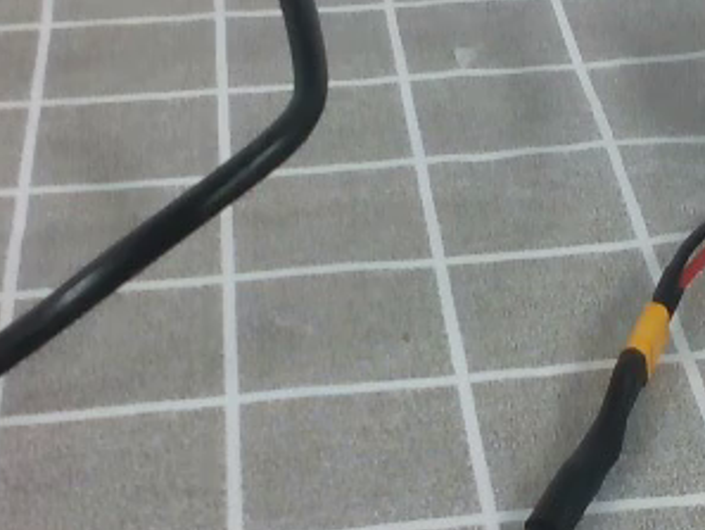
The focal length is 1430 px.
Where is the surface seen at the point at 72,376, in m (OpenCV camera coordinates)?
(-0.059, 0.024, 0.310)

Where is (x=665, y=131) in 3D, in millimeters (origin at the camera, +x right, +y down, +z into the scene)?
(81, -34, 369)

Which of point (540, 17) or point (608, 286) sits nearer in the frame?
point (608, 286)

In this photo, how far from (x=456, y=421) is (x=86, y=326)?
87mm

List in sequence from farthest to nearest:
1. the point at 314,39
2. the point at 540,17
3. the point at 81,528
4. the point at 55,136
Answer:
the point at 540,17
the point at 55,136
the point at 314,39
the point at 81,528

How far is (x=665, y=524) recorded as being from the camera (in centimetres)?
26.9

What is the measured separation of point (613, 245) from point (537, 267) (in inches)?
0.78

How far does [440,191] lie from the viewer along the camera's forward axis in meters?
0.354

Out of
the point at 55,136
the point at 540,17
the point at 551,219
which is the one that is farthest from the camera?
the point at 540,17

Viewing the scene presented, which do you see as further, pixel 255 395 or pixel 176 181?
pixel 176 181

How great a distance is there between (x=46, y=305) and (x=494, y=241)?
109 millimetres

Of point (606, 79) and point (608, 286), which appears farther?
point (606, 79)

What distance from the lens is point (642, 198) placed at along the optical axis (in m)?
0.348

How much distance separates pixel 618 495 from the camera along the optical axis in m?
0.275

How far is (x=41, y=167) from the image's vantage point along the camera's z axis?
368 millimetres

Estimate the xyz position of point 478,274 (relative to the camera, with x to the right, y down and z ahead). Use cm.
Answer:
(2.9, 0.2, 32.9)

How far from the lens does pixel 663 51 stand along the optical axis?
1.309 feet

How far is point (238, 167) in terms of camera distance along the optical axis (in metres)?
0.280

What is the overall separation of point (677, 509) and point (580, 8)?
0.190m

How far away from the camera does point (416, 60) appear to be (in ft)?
1.313

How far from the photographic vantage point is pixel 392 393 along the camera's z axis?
0.301 meters

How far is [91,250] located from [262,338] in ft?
0.171

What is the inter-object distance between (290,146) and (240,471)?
65 mm
